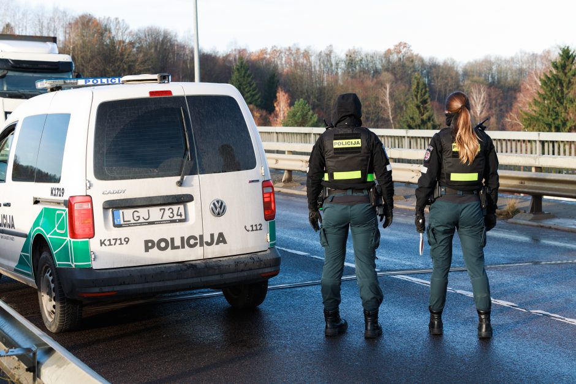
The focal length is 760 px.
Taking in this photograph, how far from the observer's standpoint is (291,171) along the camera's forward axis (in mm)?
20281

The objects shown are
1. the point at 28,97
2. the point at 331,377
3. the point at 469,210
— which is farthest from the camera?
the point at 28,97

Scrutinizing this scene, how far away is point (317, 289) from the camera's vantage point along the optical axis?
24.1 feet

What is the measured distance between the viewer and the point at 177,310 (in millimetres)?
6723

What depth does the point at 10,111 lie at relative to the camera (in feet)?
58.8

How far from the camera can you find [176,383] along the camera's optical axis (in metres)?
4.70

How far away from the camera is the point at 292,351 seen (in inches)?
210

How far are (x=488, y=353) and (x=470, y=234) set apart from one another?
90 cm

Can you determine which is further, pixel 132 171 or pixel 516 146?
pixel 516 146

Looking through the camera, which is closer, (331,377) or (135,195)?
(331,377)

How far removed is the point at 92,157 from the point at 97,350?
1.40 metres

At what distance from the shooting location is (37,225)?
6.07 metres

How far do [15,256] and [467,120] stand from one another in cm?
405

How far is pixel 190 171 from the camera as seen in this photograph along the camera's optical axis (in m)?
5.79

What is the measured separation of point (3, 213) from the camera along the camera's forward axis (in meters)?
6.93

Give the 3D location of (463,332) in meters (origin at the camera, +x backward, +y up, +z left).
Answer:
(-5.71, -1.06, -1.32)

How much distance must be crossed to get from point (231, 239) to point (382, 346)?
4.70 ft

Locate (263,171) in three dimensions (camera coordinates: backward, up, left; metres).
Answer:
(-6.11, 0.16, 0.20)

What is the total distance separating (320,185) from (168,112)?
4.26 ft

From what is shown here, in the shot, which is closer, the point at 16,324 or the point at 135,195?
the point at 16,324

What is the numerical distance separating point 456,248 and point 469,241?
410cm

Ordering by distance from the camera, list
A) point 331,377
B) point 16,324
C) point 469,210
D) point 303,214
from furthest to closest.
point 303,214, point 469,210, point 331,377, point 16,324

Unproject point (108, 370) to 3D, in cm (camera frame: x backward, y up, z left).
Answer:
(-502, -118, 119)
